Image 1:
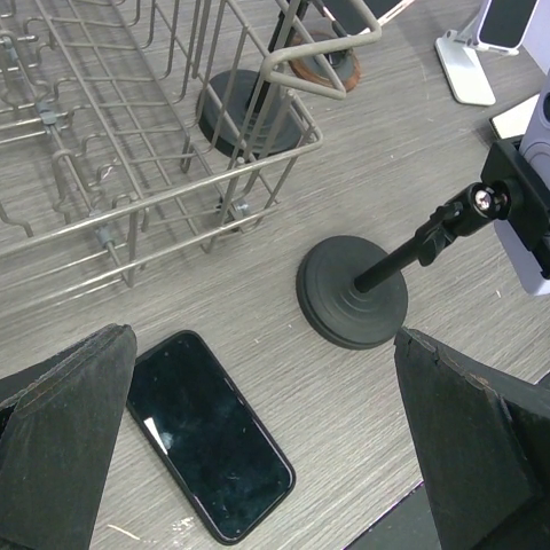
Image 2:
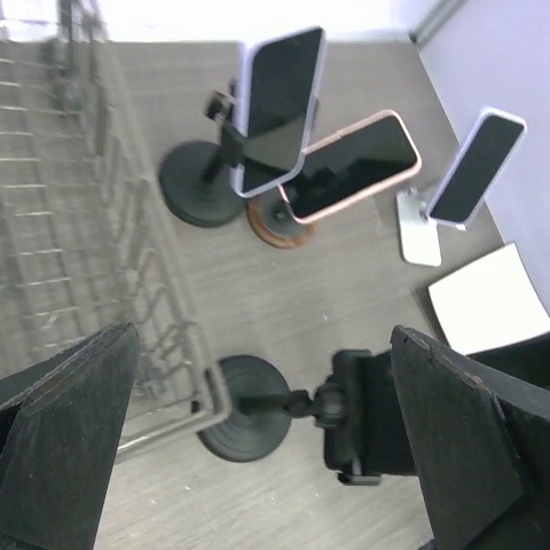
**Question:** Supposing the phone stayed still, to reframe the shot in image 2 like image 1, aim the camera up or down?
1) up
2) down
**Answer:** 1

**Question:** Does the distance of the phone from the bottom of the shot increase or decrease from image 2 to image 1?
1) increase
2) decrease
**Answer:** 2

